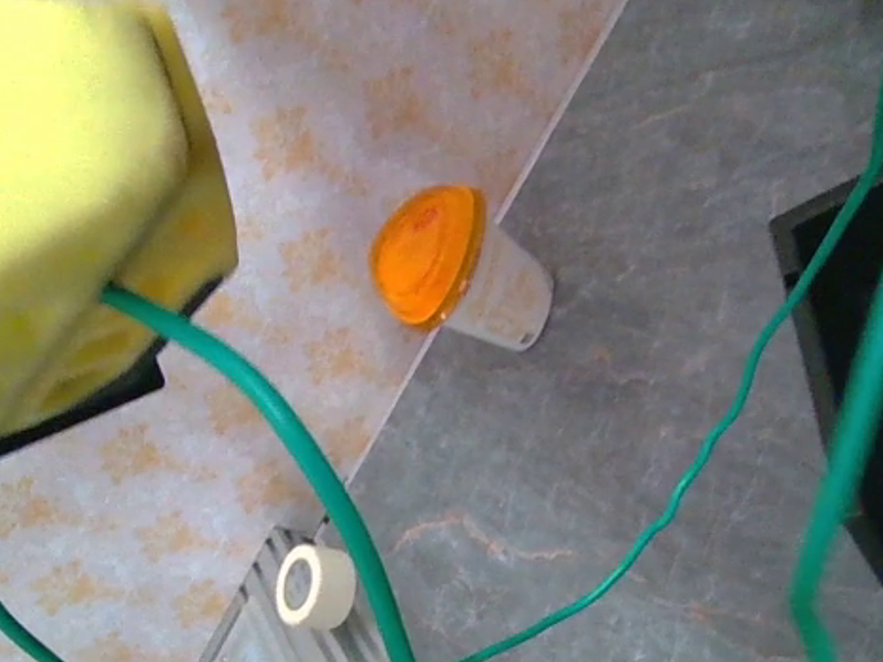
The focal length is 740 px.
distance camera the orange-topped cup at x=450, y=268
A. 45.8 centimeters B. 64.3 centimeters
A

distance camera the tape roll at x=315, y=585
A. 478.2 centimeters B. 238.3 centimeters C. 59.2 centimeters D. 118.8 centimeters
C

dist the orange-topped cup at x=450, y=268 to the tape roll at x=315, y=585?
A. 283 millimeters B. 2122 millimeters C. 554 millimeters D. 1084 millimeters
A

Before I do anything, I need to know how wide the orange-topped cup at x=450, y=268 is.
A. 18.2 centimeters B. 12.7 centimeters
B

